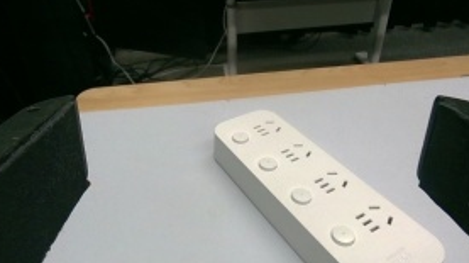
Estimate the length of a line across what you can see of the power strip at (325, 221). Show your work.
Physical span ≈ 7.5 cm
Opposite edges: (296, 251), (365, 182)
Span in pixels = √((365 - 296)² + (251 - 182)²) = 98 px
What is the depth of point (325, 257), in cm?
23.7
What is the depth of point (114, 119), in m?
0.43
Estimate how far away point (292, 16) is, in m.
1.87
